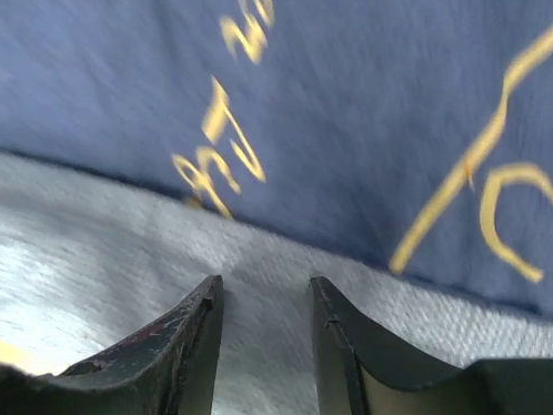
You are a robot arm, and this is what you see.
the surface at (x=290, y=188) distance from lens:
153 millimeters.
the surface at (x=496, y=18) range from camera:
126 millimeters.
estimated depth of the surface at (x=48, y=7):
159 millimeters.
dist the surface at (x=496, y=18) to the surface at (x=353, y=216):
73 millimeters.
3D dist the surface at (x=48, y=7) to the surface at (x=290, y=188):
110 millimeters.
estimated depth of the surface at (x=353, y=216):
152 millimeters.
